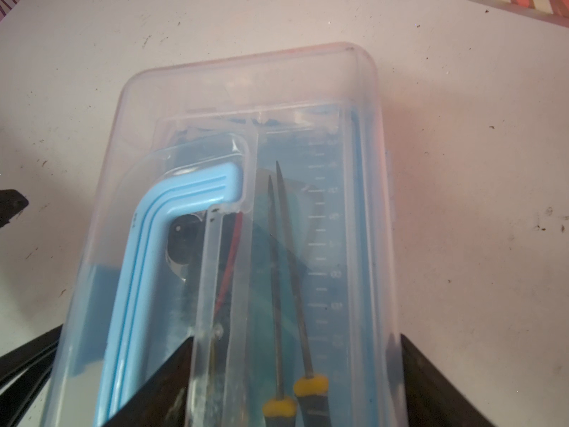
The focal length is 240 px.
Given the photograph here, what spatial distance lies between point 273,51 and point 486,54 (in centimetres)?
22.5

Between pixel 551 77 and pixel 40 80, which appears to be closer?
pixel 551 77

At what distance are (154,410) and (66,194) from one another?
32.5 centimetres

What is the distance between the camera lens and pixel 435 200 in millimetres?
207

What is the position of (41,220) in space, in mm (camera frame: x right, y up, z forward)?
(-284, -7, 287)

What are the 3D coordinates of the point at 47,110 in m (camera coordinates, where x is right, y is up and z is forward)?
(-0.327, 0.133, 0.338)

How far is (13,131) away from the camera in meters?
0.341

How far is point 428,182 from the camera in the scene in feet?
0.696

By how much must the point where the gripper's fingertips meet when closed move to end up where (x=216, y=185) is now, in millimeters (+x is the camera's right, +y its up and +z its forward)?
(-32, 62, 16)

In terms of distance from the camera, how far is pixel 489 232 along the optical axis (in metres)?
0.192

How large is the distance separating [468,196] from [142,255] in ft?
0.800

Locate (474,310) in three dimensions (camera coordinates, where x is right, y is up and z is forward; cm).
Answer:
(14.7, -7.0, 18.0)

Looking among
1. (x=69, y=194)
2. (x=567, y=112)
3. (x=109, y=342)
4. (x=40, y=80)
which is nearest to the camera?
(x=109, y=342)

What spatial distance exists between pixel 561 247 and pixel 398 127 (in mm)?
155

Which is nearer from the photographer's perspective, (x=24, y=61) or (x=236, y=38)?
(x=236, y=38)

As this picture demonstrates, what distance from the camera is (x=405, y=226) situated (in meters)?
0.206

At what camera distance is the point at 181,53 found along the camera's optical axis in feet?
1.040

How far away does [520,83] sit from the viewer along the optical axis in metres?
0.220

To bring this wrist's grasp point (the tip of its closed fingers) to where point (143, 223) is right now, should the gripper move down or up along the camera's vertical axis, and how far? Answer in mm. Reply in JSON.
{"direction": "up", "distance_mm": 46}

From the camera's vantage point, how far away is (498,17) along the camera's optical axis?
0.796 ft

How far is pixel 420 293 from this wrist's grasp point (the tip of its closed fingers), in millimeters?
145

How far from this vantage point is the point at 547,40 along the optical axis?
226 millimetres

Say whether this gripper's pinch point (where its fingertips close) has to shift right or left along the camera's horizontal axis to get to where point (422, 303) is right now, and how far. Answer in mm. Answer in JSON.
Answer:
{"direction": "right", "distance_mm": 109}

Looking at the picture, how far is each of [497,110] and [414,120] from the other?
7.3cm

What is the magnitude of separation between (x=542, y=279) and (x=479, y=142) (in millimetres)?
115

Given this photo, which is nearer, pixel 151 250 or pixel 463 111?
pixel 151 250

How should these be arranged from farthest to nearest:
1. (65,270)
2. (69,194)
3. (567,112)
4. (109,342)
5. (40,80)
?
(40,80)
(69,194)
(65,270)
(567,112)
(109,342)
